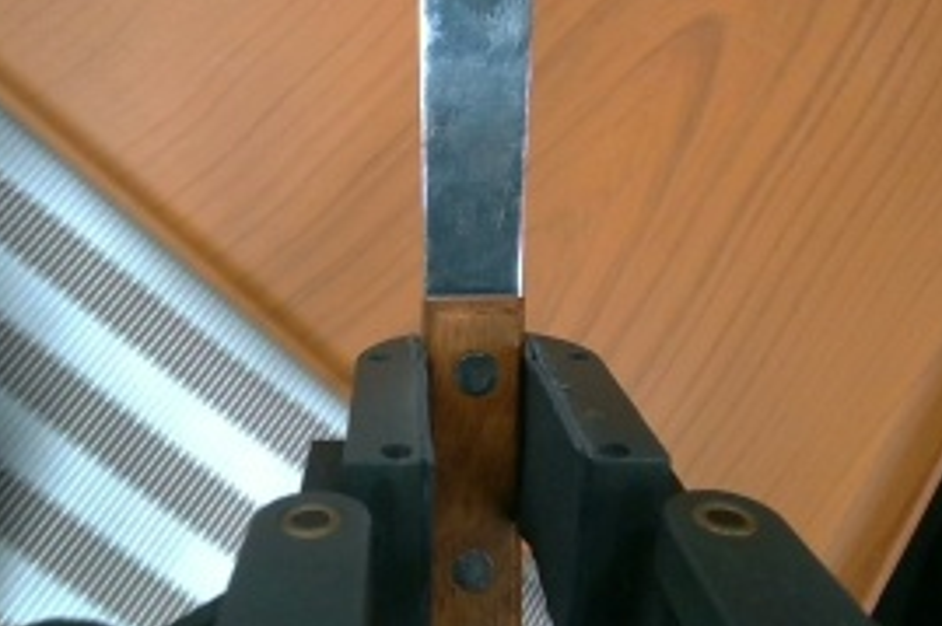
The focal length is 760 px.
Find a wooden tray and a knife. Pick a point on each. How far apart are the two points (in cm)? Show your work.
Wooden tray: at (835, 99), depth ≈ 22.6 cm
Knife: at (463, 274), depth ≈ 9.1 cm
Offset across the image ≈ 13.7 cm
Depth offset = 22.6 − 9.1 = 13.5 cm
Distance = √(offset across the image² + depth offset²) = √(13.7² + 13.5²) = 19.2 cm
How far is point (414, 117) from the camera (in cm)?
18.8
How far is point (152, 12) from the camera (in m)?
0.174
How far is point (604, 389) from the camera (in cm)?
8.7
